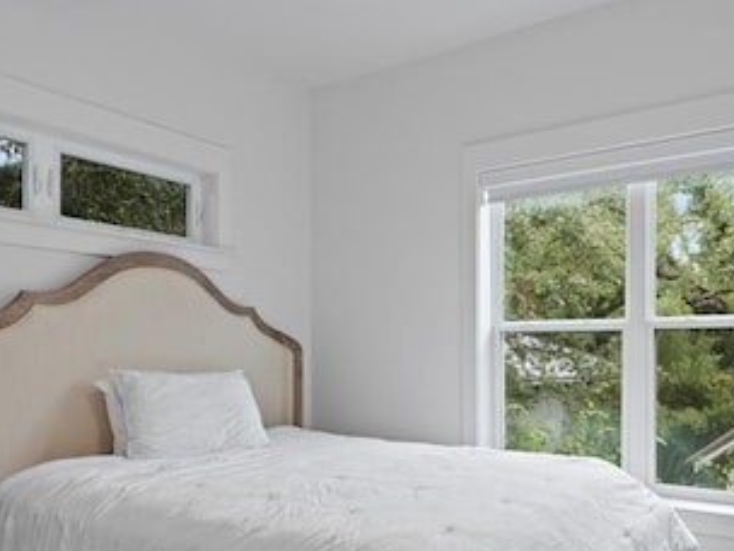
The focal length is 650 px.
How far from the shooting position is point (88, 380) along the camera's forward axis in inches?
110

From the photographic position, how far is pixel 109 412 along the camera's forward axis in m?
2.72

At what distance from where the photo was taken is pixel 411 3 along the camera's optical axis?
10.1ft

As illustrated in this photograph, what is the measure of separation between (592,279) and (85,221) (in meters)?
2.29

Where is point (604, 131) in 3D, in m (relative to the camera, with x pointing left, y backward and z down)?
(-1.07, -2.86, -0.63)

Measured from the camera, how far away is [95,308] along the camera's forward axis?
288cm

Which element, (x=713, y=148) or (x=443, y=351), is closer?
(x=713, y=148)

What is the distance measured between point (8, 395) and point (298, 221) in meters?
1.86

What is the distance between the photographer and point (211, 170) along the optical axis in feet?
11.6

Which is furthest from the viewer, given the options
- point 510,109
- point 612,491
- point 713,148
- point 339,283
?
point 339,283

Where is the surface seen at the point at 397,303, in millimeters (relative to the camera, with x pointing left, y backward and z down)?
(-183, -3540, 164)

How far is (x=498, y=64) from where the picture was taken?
3.28 metres

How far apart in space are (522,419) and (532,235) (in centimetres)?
93

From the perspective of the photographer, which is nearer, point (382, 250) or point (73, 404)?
point (73, 404)

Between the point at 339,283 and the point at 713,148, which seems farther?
the point at 339,283

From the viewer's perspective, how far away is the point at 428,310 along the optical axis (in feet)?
11.2

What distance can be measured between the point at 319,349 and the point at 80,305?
140 centimetres

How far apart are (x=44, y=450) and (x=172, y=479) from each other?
2.48 feet

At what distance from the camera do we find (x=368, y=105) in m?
3.81

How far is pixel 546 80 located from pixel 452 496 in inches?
83.4

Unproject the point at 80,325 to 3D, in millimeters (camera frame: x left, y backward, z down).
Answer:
(1133, -2814, 222)

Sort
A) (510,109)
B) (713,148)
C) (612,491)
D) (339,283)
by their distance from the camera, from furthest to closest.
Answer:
(339,283), (510,109), (713,148), (612,491)

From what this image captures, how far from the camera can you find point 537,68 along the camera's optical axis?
3139 millimetres
